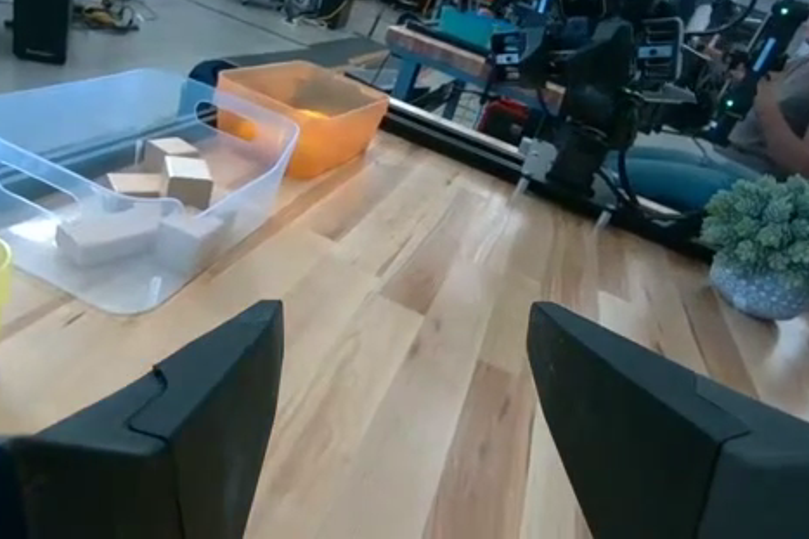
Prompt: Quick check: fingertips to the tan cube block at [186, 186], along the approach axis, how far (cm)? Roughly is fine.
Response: 27 cm.

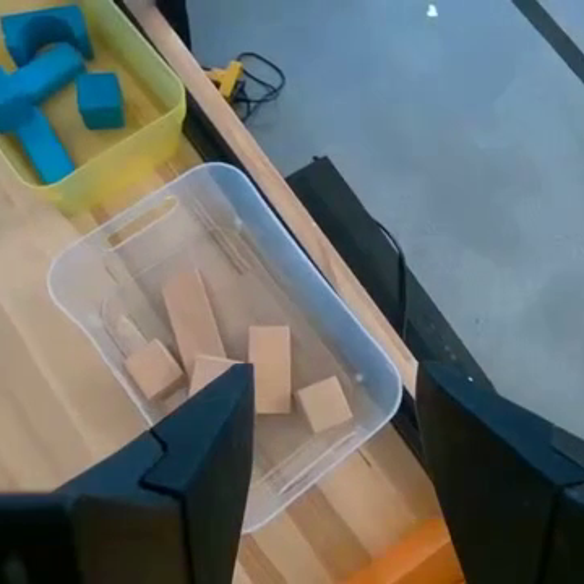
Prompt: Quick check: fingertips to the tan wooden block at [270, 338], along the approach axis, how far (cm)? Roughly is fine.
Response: 25 cm.

